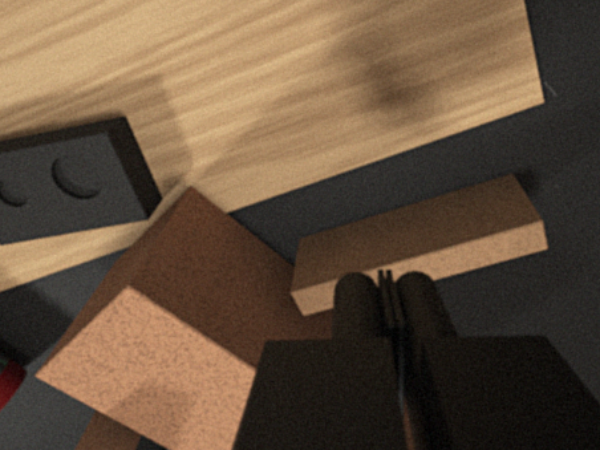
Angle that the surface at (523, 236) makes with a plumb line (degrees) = 90
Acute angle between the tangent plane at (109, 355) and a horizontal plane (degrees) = 0
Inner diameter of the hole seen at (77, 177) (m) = 0.026
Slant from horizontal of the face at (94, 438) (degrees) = 90
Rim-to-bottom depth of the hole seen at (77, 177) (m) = 0.004
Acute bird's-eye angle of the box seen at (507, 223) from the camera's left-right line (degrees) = 23
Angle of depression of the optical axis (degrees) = 57
